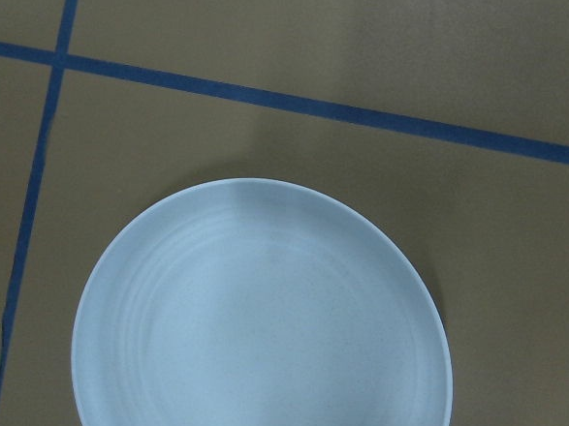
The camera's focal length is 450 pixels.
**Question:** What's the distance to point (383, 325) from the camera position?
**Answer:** That's 26.6 centimetres.

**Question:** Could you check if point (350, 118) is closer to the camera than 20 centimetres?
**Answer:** no

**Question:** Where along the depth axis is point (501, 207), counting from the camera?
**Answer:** 26.2 centimetres or so.

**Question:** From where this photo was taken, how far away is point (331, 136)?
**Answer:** Its depth is about 28.0 centimetres.

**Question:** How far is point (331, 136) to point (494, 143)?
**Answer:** About 9.6 centimetres apart.

